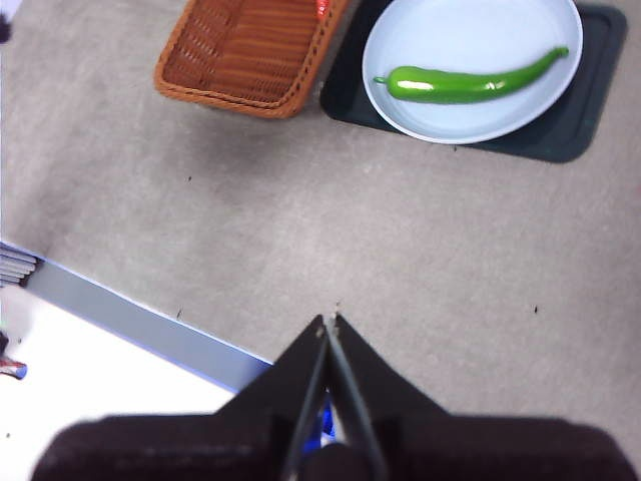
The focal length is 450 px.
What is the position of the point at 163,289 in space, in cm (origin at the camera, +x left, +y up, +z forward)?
(18.2, -5.5, 49.9)

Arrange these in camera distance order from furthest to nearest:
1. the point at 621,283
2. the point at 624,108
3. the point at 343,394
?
the point at 624,108 > the point at 621,283 > the point at 343,394

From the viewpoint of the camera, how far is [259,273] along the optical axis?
466 mm

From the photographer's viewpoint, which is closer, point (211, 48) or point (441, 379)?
point (441, 379)

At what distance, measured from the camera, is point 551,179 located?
400mm

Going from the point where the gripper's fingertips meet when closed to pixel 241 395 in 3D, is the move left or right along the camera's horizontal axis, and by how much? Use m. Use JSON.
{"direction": "left", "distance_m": 0.017}

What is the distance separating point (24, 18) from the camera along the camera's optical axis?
2.426 feet

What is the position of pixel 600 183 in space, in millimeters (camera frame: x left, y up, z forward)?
(-231, 47, 386)

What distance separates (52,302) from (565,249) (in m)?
0.558

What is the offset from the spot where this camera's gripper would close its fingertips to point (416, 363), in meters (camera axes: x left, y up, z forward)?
(-0.075, -0.078, 0.270)

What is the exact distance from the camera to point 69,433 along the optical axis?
0.180ft

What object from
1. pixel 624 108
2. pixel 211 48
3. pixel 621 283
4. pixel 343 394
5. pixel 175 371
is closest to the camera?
pixel 343 394

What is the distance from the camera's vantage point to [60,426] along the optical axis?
488 millimetres

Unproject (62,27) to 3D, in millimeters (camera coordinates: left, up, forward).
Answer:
(410, 326, 697)

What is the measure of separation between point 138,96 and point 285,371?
23.56 inches

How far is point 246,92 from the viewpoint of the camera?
0.524 metres

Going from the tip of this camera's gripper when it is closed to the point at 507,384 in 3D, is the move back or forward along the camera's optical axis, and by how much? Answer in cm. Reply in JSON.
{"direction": "forward", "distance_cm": 24.2}

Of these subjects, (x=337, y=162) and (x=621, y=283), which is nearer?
(x=621, y=283)

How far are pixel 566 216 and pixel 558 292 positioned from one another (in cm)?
6.6

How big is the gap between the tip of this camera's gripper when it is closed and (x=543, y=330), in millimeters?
304

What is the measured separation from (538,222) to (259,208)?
0.274 meters

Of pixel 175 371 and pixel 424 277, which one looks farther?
pixel 175 371

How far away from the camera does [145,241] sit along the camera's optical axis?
0.527 metres

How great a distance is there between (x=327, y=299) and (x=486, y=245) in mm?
155

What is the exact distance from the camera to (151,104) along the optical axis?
58.6 centimetres

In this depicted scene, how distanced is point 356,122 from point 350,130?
10mm

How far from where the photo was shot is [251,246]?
1.571 ft
